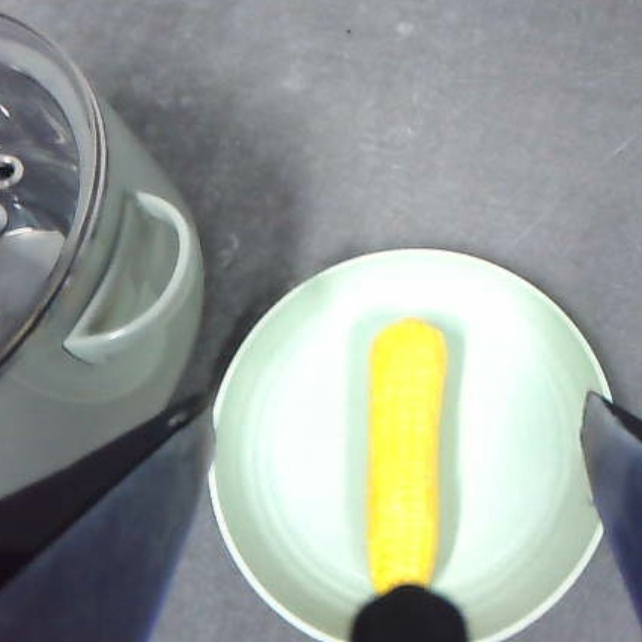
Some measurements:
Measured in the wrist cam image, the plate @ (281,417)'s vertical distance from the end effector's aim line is 5.0 inches down.
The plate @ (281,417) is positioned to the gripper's left.
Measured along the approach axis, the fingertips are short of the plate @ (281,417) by 7.7 inches.
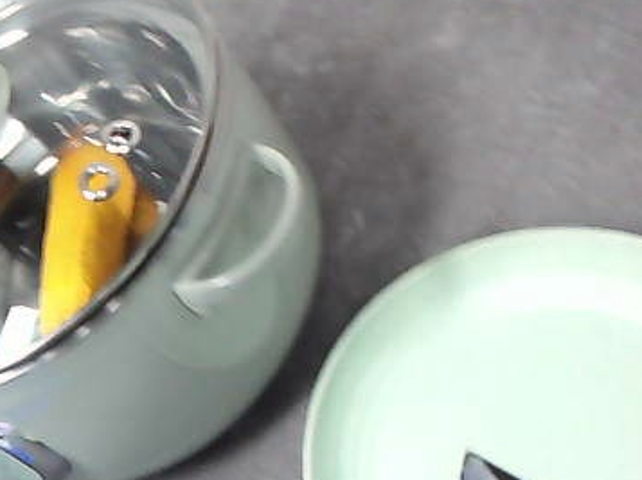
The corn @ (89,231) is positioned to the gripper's left.
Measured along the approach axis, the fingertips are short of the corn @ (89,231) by 11.2 inches.
